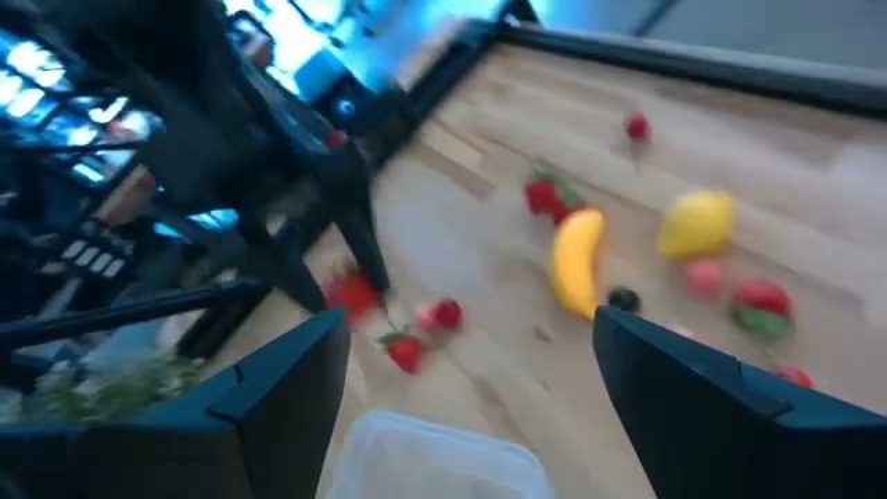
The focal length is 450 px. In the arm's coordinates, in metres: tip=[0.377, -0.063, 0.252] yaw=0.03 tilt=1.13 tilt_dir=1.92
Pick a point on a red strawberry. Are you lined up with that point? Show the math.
Red strawberry: at (405, 348)
Spot straight below the gripper: (690, 495)
Gap right in the picture ≈ -0.203 m
Gap up in the picture ≈ 0.141 m
Picture right, in the arm's axes = (cos(yaw), sin(yaw)) = (cos(0.03), sin(0.03)) = (1.000, 0.030)
Picture up, in the arm's axes = (-sin(yaw), cos(yaw)) = (-0.030, 1.000)
Move = gap right × picture right + gap up × picture up = -0.203 × (1.000, 0.030) + 0.141 × (-0.030, 1.000) = (-0.207, 0.135) m
New position = tip + move = (0.377, -0.063) + (-0.207, 0.135) = (0.170, 0.072) m
Distance to move = √((-0.207)² + 0.135²) = 0.247 m
Lined up (within 0.02 m)? 0.247 ≥ 0.02, so no
